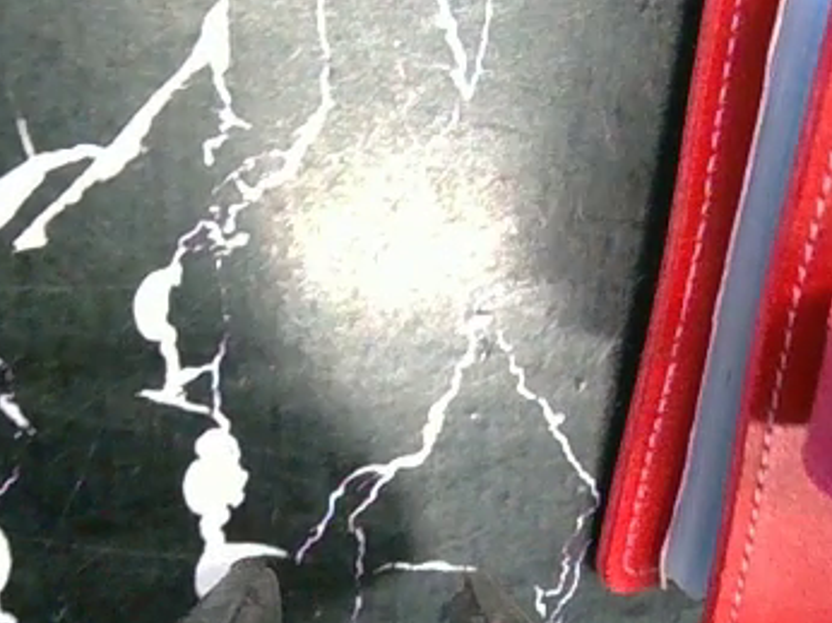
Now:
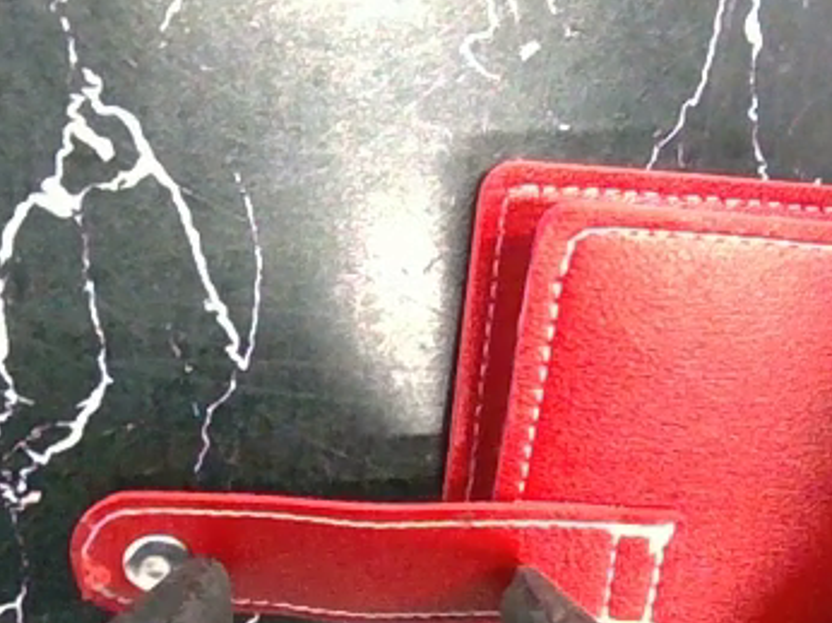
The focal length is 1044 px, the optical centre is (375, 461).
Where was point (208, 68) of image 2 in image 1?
out of view
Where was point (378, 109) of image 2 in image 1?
out of view
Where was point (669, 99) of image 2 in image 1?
out of view
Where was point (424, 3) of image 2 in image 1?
out of view
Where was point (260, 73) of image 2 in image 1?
out of view
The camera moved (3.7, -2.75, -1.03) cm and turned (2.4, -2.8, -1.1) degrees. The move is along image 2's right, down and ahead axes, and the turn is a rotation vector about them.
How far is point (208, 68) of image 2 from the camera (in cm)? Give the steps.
In image 1: out of view, so can't triangulate
Depth ≈ 12.6 cm
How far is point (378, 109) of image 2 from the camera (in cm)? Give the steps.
In image 1: out of view, so can't triangulate
Depth ≈ 13.4 cm
